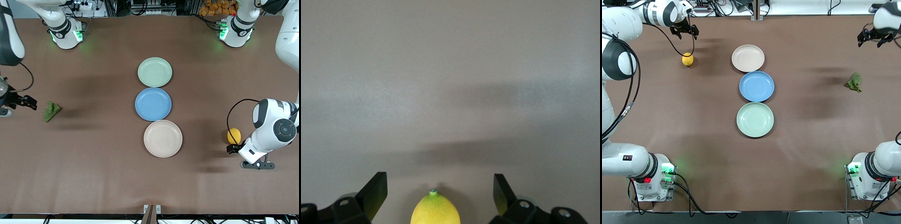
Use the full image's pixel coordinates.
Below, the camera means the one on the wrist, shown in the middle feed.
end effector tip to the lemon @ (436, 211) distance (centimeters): 6.7
